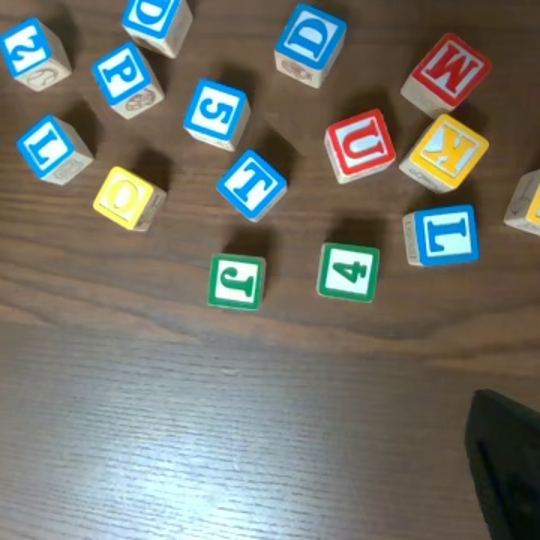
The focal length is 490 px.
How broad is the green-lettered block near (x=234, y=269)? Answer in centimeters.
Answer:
Around 3.1 cm
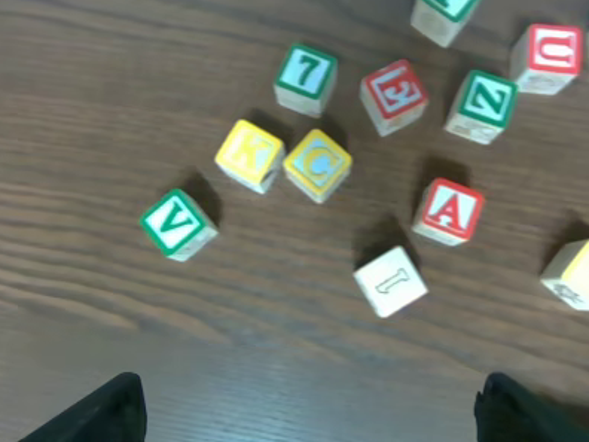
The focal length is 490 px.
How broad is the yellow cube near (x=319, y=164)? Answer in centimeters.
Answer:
Around 3.3 cm
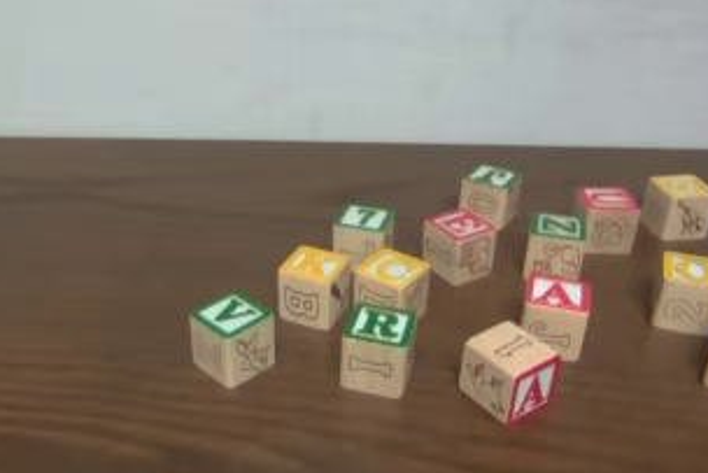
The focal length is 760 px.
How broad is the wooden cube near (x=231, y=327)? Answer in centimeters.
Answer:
Around 3.9 cm
